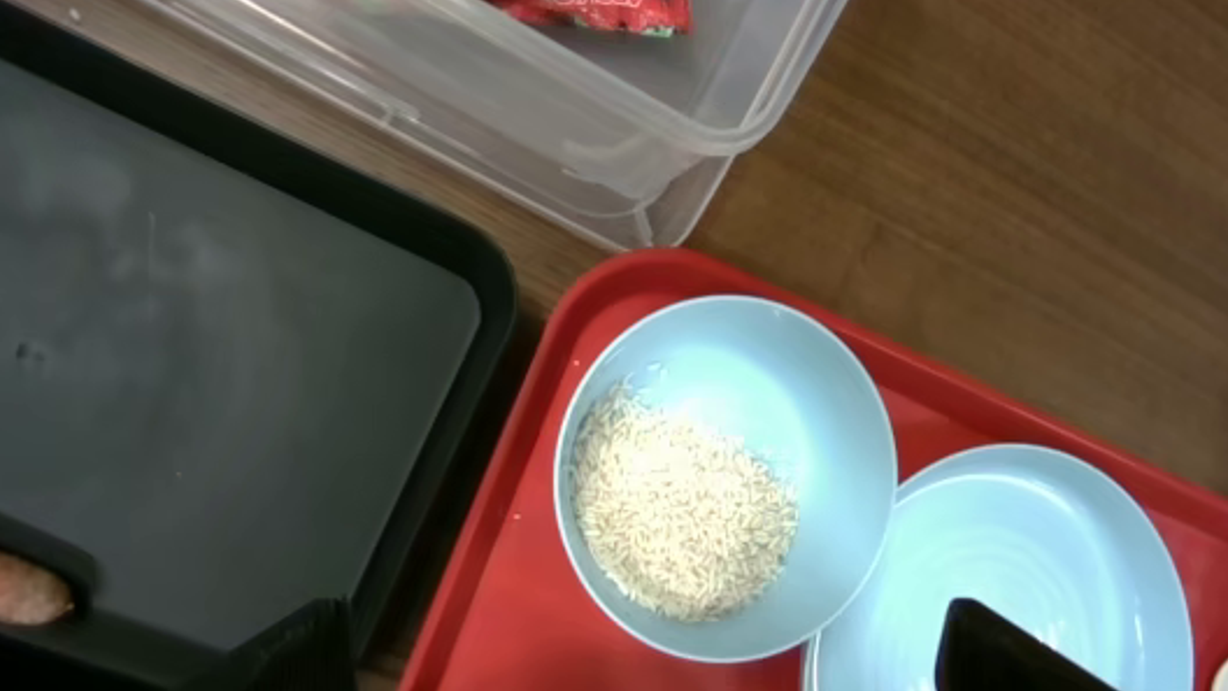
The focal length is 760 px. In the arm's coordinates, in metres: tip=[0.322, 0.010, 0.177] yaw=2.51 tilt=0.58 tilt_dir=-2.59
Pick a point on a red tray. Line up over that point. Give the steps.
Red tray: pixel (529, 671)
Where the gripper would land: (523, 503)
Offset right in the picture ≈ 0.003 m
Offset up in the picture ≈ -0.061 m
Picture right, in the arm's axes = (cos(yaw), sin(yaw)) = (cos(2.51), sin(2.51)) = (-0.807, 0.590)
Picture up, in the arm's axes = (-sin(yaw), cos(yaw)) = (-0.590, -0.807)
Move = offset right × picture right + offset up × picture up = 0.003 × (-0.807, 0.590) + (-0.061) × (-0.590, -0.807) = (0.034, 0.051) m
Target = tip + move = (0.322, 0.010) + (0.034, 0.051) = (0.356, 0.061) m
Length of the move = √(0.034² + 0.051²) = 0.061 m
Lined up before moving (within 0.02 m)? 0.061 ≥ 0.02, so no
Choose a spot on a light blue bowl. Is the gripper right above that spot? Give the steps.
Light blue bowl: pixel (736, 359)
Where the gripper would land: (523, 503)
Offset right in the picture ≈ 0.077 m
Offset up in the picture ≈ 0.054 m
Picture right, in the arm's axes = (cos(yaw), sin(yaw)) = (cos(2.51), sin(2.51)) = (-0.807, 0.590)
Picture up, in the arm's axes = (-sin(yaw), cos(yaw)) = (-0.590, -0.807)
Move = offset right × picture right + offset up × picture up = 0.077 × (-0.807, 0.590) + 0.054 × (-0.590, -0.807) = (-0.094, 0.002) m
Target = tip + move = (0.322, 0.010) + (-0.094, 0.002) = (0.228, 0.012) m
Length of the move = √((-0.094)² + 0.002²) = 0.094 m
Lined up (within 0.02 m)? 0.094 ≥ 0.02, so no
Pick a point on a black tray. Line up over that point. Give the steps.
Black tray: pixel (63, 673)
Where the gripper would land: (523, 503)
Offset right in the picture ≈ -0.142 m
Offset up in the picture ≈ -0.052 m
Picture right, in the arm's axes = (cos(yaw), sin(yaw)) = (cos(2.51), sin(2.51)) = (-0.807, 0.590)
Picture up, in the arm's axes = (-sin(yaw), cos(yaw)) = (-0.590, -0.807)
Move = offset right × picture right + offset up × picture up = -0.142 × (-0.807, 0.590) + (-0.052) × (-0.590, -0.807) = (0.145, -0.042) m
Target = tip + move = (0.322, 0.010) + (0.145, -0.042) = (0.467, -0.032) m
Length of the move = √(0.145² + (-0.042)²) = 0.151 m
Lined up before moving (within 0.02 m)? 0.151 ≥ 0.02, so no
